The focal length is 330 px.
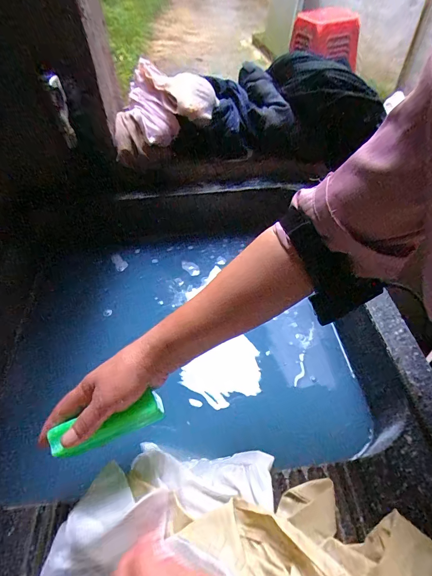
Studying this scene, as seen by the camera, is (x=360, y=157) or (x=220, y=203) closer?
(x=360, y=157)

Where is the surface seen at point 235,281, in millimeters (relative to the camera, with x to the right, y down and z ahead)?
(19, -6, 314)

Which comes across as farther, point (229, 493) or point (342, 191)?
point (229, 493)

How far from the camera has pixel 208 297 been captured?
32.3cm

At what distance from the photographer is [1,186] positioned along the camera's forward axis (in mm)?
461

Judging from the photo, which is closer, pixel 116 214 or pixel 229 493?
pixel 229 493

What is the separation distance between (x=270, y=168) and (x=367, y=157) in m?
0.391

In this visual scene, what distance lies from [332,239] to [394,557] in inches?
10.12

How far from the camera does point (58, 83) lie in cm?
40.5

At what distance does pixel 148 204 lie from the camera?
0.618m

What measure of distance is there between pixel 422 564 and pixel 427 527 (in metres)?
0.049

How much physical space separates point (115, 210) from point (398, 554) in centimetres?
58.8

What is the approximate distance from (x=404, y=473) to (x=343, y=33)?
8.404ft

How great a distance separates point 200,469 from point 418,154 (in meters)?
0.362

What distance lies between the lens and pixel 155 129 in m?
0.557

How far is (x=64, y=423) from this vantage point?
12.67 inches

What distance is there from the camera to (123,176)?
1.912ft

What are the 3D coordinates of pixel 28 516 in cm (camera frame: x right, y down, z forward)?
(-20.7, 25.2, 36.4)

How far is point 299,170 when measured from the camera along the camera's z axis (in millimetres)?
614

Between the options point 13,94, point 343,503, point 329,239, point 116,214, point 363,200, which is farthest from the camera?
point 116,214

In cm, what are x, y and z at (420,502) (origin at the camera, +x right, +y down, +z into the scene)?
(18.8, 19.7, 30.4)

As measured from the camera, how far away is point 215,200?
626 millimetres

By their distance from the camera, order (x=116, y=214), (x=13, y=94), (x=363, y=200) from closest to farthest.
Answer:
1. (x=363, y=200)
2. (x=13, y=94)
3. (x=116, y=214)
